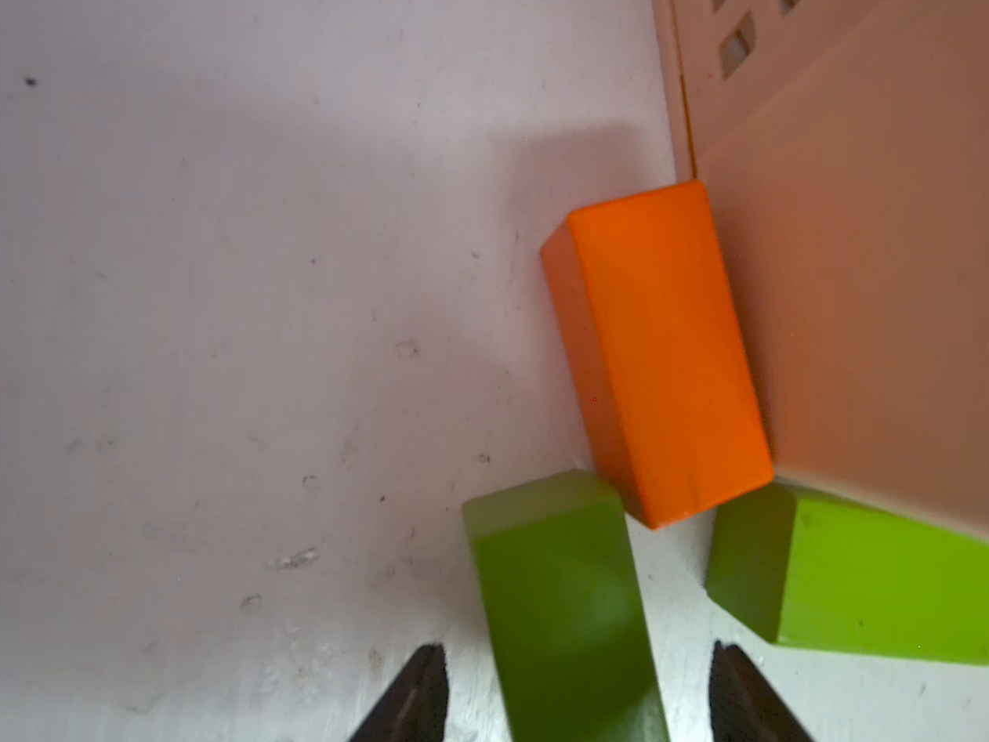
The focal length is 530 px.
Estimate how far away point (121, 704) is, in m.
0.104
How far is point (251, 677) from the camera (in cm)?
11.0
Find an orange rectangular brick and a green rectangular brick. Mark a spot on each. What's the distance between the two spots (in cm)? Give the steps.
Orange rectangular brick: pixel (658, 355), depth ≈ 10.2 cm
Green rectangular brick: pixel (574, 729), depth ≈ 9.9 cm
Difference across the image ≈ 6.8 cm
Depth difference = 10.2 - 9.9 = 0.3 cm
Total distance = √(difference across the image² + depth difference²) = √(6.8² + 0.3²) = 6.8 cm
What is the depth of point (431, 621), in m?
0.119
